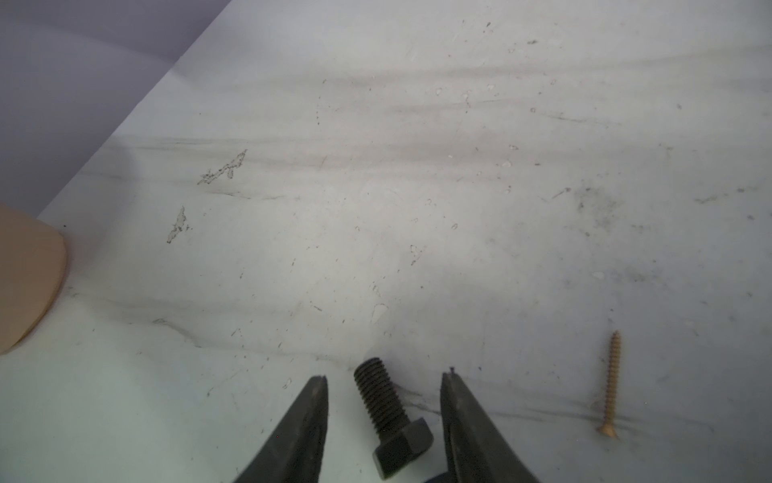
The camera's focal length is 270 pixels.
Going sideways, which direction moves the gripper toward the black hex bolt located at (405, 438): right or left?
right
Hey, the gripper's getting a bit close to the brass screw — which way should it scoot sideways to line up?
right
